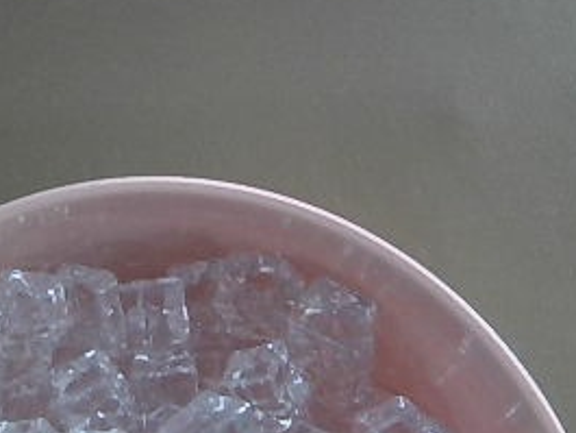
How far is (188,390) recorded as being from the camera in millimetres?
288

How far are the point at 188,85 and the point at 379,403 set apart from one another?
11.8cm

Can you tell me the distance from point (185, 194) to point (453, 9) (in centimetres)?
14.3

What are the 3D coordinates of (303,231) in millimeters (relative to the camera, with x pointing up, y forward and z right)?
(-4, 244, 3)

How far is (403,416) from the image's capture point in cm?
29.5

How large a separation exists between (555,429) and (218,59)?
0.527ft

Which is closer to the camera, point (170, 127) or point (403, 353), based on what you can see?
point (403, 353)

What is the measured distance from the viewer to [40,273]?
28.1cm

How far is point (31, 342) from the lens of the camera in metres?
0.28

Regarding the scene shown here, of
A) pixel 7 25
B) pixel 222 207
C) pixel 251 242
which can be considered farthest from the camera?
pixel 7 25

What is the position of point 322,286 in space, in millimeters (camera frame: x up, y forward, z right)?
(-19, 281, 9)

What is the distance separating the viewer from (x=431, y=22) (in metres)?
0.34

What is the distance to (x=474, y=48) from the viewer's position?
0.34 meters

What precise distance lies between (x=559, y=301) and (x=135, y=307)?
13.9 cm

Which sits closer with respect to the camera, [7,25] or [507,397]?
[507,397]

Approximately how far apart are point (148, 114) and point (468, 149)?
10.5 centimetres

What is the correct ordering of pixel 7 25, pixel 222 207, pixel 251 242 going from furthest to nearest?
pixel 7 25, pixel 251 242, pixel 222 207

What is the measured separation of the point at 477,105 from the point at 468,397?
0.11 m

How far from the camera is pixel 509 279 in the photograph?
0.34 metres

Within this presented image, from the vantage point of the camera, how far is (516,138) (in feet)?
1.11

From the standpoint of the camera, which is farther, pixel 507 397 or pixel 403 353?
pixel 403 353

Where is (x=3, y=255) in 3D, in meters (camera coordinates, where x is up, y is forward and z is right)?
(-0.011, 0.257, -0.074)

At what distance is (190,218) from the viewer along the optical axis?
0.25 metres
